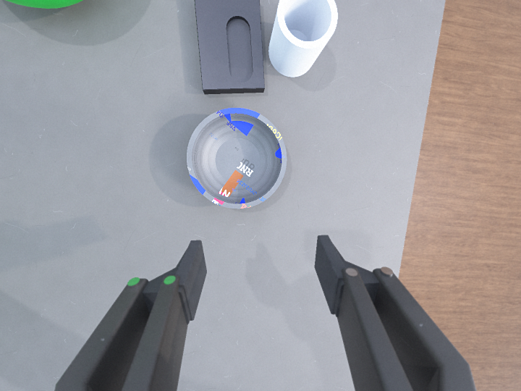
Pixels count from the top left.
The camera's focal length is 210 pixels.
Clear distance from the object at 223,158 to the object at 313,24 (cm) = 5.3
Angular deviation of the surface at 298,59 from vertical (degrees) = 0
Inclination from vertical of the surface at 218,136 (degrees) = 58
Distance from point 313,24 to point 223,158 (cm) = 14.9
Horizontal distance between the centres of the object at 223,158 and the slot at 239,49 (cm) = 10.3
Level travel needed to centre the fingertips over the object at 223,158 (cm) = 6.0
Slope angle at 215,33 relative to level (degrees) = 0
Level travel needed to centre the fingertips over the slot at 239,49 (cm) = 16.3
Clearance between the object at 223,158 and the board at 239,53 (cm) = 2.4
